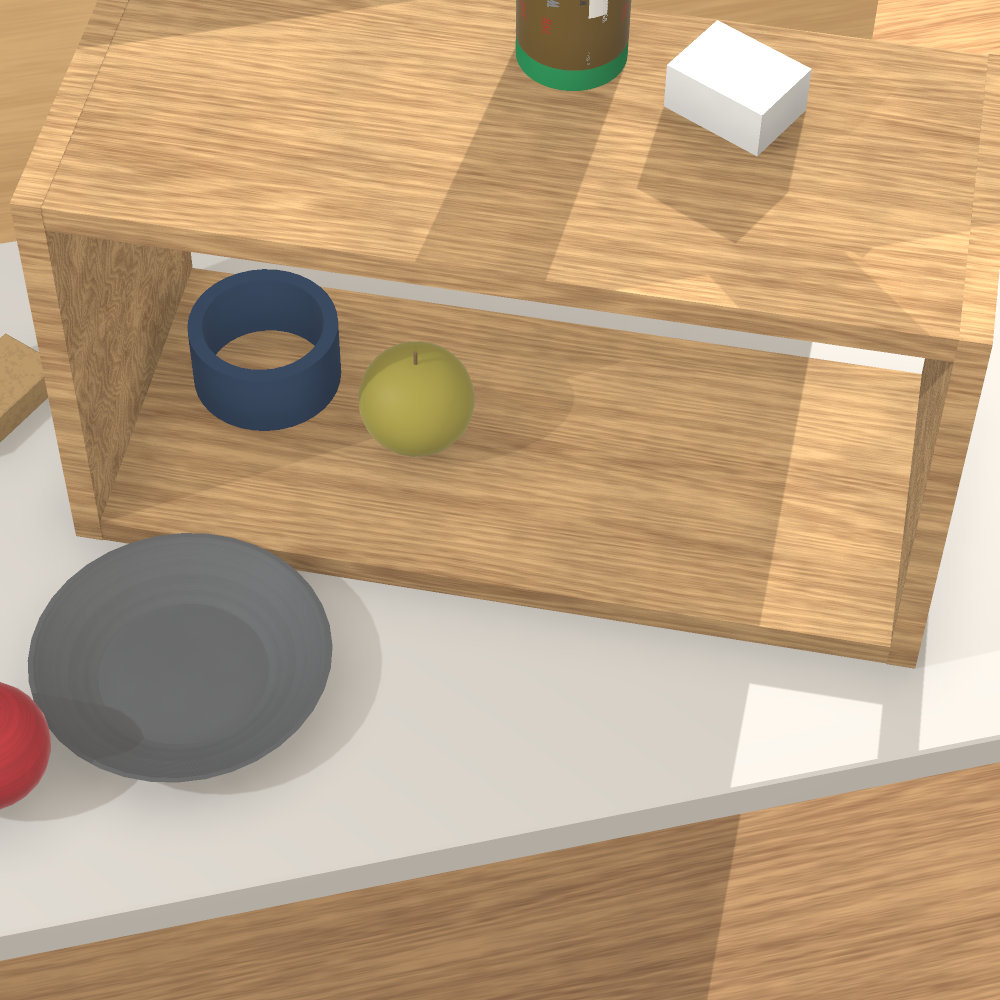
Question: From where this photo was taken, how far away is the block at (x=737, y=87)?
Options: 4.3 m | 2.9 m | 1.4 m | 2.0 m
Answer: 1.4 m

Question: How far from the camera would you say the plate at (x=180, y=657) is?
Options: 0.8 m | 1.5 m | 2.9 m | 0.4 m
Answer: 1.5 m

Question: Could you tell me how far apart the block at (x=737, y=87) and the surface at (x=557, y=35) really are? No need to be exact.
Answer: 0.1 m.

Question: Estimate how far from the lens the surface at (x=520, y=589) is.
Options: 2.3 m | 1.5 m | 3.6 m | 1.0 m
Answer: 1.5 m

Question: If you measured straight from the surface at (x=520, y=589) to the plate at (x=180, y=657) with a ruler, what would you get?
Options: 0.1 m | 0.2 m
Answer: 0.2 m

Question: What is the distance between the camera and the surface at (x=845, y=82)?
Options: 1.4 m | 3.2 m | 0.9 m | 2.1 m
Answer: 1.4 m

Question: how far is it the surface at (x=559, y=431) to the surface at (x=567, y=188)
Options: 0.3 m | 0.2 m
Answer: 0.3 m

